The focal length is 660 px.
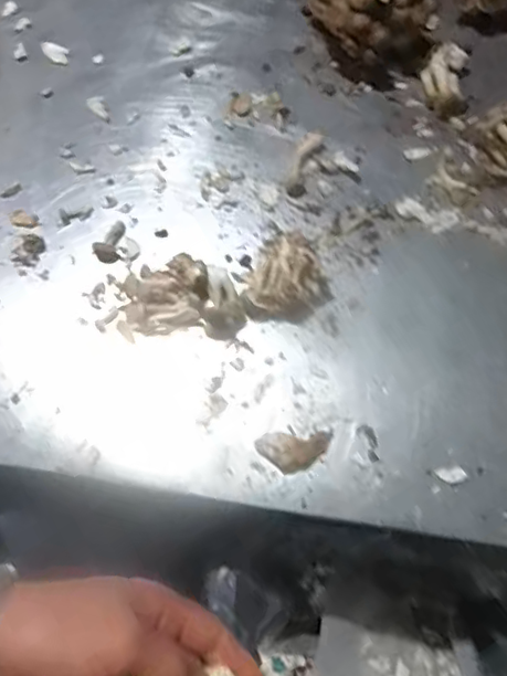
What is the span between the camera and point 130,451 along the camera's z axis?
2.098ft

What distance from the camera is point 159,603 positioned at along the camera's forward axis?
34.3cm

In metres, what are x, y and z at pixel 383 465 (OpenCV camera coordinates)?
(0.120, 0.116, 0.632)

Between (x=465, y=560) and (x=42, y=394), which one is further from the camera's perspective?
(x=465, y=560)

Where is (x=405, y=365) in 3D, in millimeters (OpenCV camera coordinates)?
(150, 25, 667)

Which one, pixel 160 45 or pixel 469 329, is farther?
pixel 160 45

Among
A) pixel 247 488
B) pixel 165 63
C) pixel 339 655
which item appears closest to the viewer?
pixel 247 488

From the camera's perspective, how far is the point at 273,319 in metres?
0.678

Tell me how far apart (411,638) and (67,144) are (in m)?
0.804

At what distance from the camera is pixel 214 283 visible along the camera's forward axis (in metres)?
0.659

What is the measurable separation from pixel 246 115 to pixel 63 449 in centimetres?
42.3

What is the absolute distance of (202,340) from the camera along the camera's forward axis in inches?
26.43

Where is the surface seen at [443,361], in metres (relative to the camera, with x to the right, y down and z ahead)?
(0.187, 0.022, 0.668)

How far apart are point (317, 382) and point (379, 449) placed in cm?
8.4

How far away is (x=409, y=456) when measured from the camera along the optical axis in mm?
637

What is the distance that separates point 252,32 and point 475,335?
45.6cm

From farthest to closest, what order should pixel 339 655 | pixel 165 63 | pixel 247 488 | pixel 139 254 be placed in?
pixel 339 655 → pixel 165 63 → pixel 139 254 → pixel 247 488

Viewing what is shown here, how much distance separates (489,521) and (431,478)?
0.200ft

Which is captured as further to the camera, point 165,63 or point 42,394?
point 165,63

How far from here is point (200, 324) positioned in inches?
26.48

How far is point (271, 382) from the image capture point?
2.159 ft

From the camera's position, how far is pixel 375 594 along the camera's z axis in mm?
1034

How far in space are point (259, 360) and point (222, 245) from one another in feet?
0.441
